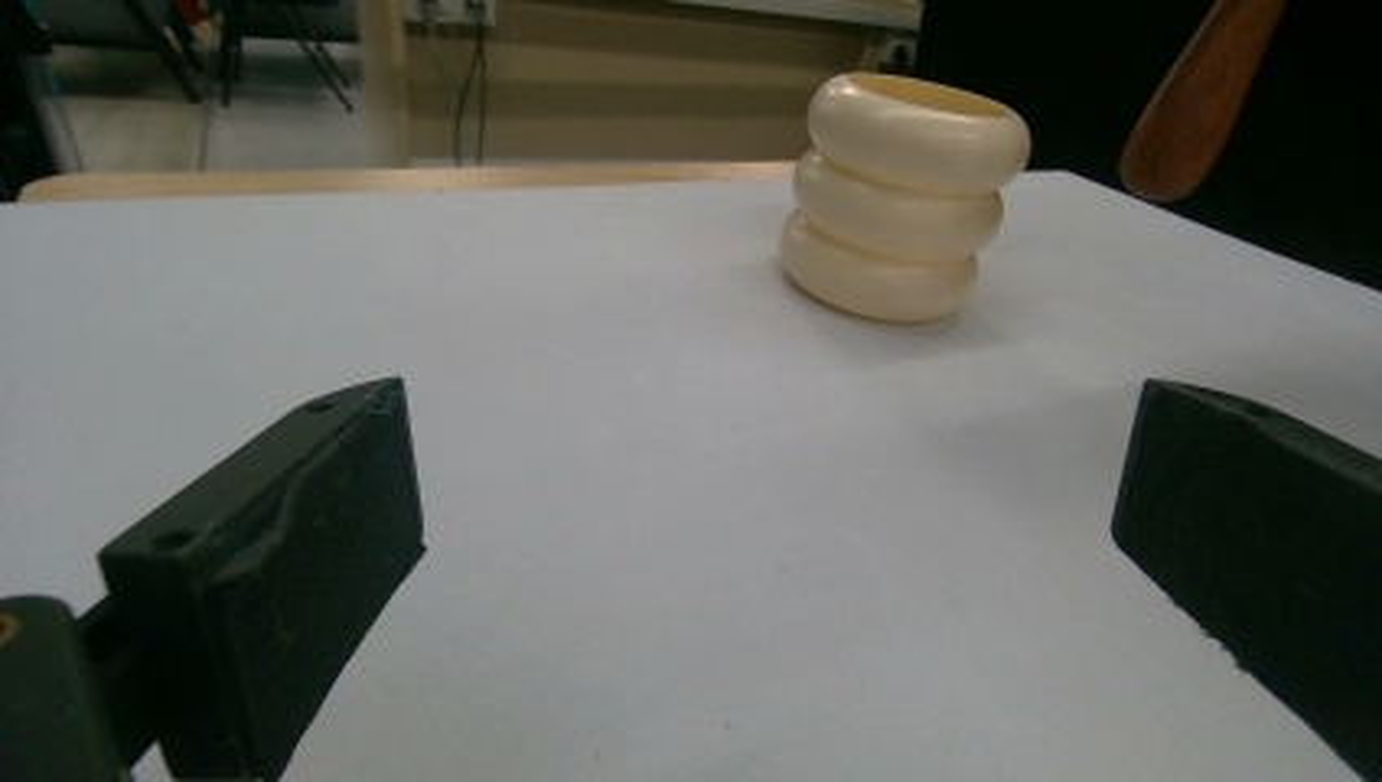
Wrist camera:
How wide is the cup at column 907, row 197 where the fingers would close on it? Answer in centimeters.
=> Approximately 9.9 cm
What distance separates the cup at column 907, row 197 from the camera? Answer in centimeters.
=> Approximately 31.5 cm
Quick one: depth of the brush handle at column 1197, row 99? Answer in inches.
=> Approximately 9.8 in
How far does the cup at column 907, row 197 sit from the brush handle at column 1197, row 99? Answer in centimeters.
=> Approximately 10.8 cm
